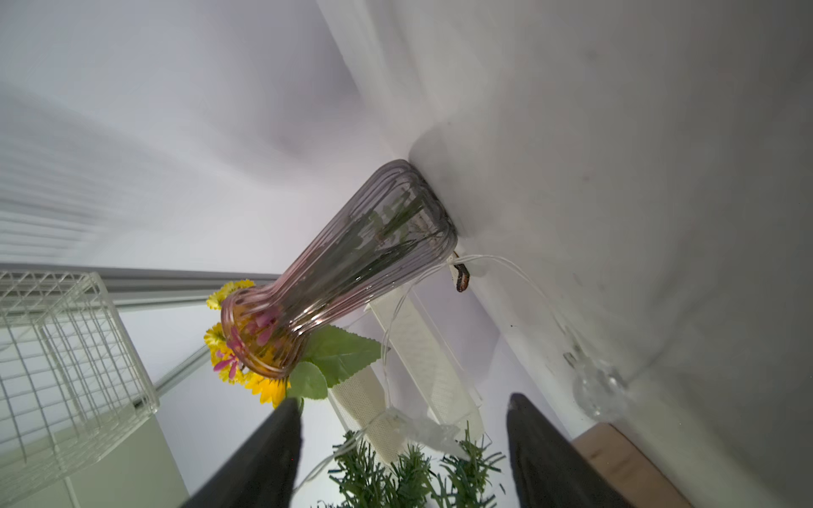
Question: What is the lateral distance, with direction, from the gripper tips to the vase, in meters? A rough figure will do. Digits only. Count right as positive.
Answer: -0.01

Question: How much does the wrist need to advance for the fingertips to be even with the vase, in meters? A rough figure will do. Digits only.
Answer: 0.16

